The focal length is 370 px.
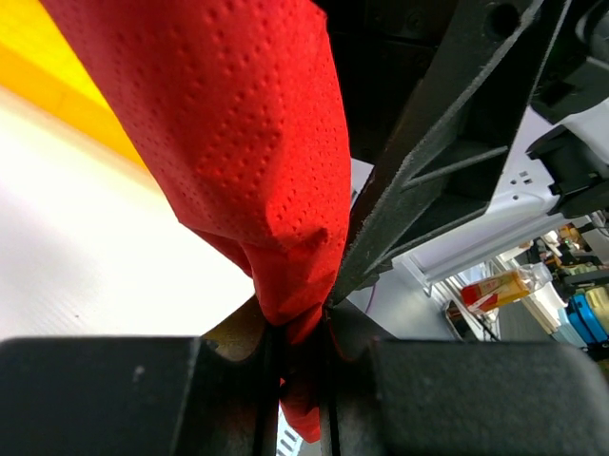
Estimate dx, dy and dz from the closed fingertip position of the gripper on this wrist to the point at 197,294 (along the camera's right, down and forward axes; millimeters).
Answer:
(-116, 53, 264)

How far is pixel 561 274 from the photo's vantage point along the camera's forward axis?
1219 mm

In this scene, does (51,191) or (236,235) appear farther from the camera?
(51,191)

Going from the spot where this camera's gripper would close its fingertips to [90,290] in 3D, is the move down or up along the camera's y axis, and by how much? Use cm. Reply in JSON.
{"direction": "down", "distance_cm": 3.7}

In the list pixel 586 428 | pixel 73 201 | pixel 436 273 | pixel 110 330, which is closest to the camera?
pixel 586 428

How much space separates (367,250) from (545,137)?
428 mm

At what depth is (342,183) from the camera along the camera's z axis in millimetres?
86

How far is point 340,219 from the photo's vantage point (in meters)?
0.087

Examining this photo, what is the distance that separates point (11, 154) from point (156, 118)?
1.266 feet

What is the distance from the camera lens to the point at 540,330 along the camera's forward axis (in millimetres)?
1257

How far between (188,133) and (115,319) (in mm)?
335

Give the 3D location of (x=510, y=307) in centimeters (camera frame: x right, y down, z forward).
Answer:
(63.2, 23.8, 114.2)

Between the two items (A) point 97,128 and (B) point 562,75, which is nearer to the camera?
(B) point 562,75

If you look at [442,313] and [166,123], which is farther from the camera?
[442,313]

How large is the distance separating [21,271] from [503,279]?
868 millimetres

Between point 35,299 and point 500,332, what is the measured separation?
1024 mm

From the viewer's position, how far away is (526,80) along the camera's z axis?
0.369 feet

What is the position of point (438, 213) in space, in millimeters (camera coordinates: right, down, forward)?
(45, -6, 127)

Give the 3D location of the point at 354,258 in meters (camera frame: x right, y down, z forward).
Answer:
(0.013, 0.008, 0.098)

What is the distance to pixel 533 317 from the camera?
4.079ft

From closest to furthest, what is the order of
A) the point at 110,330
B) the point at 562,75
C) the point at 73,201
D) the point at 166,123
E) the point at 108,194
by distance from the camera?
1. the point at 166,123
2. the point at 562,75
3. the point at 110,330
4. the point at 73,201
5. the point at 108,194

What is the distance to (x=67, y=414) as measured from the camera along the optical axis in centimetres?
3.1

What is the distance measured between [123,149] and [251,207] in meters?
0.415

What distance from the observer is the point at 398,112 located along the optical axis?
14.6cm

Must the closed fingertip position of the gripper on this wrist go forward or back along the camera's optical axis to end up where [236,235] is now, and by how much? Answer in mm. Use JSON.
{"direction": "back", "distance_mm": 71}

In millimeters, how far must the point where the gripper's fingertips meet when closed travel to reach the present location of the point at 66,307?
268

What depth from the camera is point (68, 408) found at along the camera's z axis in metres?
0.031
